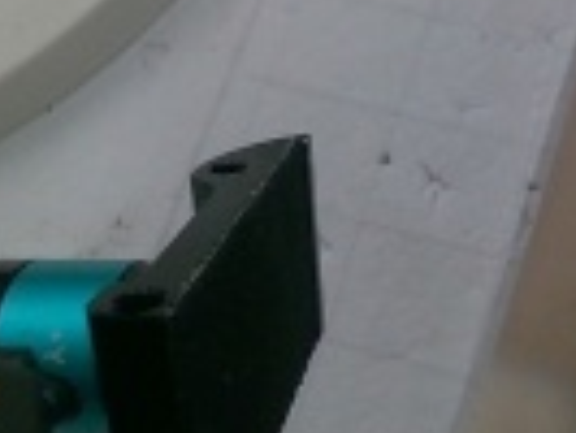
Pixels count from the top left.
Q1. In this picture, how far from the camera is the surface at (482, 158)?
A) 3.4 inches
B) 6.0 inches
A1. B

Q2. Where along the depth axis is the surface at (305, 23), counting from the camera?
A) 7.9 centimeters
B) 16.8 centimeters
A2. B

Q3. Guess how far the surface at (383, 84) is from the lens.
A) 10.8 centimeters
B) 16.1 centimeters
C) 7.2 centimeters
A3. B

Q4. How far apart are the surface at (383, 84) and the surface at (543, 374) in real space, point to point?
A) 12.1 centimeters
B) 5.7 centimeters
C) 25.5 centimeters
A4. B

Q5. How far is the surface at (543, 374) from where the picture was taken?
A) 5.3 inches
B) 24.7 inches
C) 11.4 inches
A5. A

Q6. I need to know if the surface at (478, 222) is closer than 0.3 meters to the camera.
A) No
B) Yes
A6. B

